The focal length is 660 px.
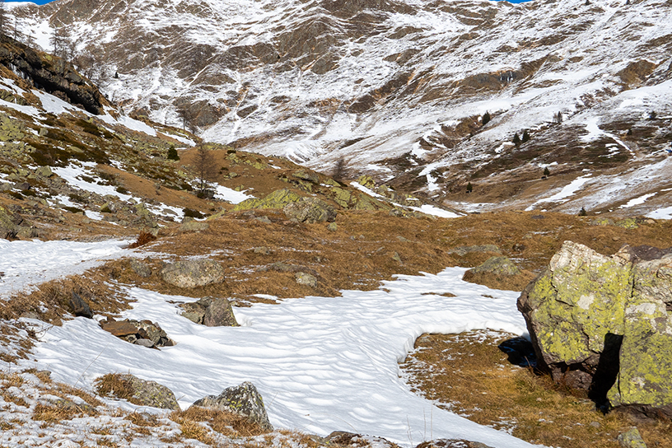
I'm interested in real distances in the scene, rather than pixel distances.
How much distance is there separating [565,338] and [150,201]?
51.6 m

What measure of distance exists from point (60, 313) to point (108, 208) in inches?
1538

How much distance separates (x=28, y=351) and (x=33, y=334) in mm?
1155

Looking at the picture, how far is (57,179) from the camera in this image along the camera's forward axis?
59511 millimetres

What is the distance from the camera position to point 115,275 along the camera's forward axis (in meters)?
23.0

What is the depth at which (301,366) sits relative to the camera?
722 inches

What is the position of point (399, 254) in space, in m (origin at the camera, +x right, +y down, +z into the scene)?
(3.04, 1.62, 37.55)

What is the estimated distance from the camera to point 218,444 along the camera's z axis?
378 inches

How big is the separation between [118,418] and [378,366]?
37.2 feet

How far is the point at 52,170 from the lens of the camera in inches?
2478

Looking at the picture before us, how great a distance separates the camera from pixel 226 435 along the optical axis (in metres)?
10.2

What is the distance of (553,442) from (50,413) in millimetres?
12063

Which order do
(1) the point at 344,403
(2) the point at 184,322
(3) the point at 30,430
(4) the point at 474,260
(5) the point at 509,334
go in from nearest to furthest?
(3) the point at 30,430 < (1) the point at 344,403 < (2) the point at 184,322 < (5) the point at 509,334 < (4) the point at 474,260

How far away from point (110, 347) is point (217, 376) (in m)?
2.64

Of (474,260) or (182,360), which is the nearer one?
(182,360)

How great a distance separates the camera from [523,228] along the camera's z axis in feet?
151

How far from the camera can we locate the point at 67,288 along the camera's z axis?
1792 centimetres

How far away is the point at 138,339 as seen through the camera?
1677cm

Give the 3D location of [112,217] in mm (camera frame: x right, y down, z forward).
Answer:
(-18394, -510, 51457)

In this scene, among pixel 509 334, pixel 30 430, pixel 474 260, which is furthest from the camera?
pixel 474 260

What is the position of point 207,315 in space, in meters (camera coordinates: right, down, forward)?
(-4.22, 2.93, 20.73)

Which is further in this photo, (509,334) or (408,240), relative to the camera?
(408,240)

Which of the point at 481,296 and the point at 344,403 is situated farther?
the point at 481,296
